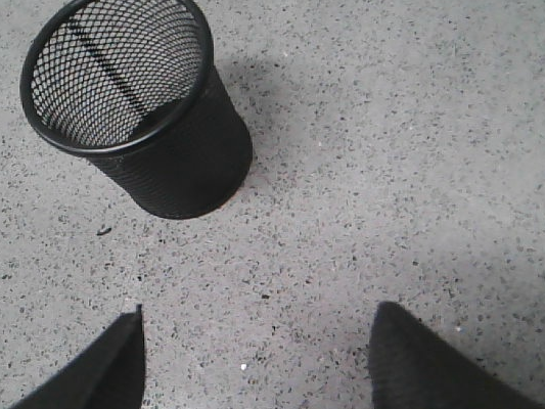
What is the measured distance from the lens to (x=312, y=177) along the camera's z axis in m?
0.29

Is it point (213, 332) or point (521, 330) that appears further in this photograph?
point (213, 332)

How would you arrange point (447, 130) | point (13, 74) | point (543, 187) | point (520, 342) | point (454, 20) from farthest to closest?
point (13, 74), point (454, 20), point (447, 130), point (543, 187), point (520, 342)

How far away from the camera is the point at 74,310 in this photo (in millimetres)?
282

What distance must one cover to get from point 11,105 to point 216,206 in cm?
17.2

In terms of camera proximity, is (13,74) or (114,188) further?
(13,74)

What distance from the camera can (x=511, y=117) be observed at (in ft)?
0.91

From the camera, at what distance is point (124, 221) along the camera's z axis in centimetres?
29.7

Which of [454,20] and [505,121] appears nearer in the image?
[505,121]

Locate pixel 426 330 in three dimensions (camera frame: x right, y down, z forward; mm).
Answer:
(30, 24, 98)

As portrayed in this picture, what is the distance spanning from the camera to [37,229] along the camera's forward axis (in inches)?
12.01

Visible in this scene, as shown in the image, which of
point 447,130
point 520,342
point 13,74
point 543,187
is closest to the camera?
point 520,342

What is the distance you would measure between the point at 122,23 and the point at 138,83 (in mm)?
45

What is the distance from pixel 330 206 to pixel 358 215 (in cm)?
1.6

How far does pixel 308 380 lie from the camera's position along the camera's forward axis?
0.811 ft

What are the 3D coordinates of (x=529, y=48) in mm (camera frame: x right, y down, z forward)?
(145, -88, 290)

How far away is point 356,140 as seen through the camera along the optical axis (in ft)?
0.95

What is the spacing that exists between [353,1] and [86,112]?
18.1 centimetres

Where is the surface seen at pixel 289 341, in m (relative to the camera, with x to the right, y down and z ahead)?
(0.009, 0.070, 0.256)

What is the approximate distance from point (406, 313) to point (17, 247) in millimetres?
268

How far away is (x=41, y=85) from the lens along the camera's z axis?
0.764ft

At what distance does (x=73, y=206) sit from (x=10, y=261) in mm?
49

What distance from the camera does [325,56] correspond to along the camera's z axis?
314 mm
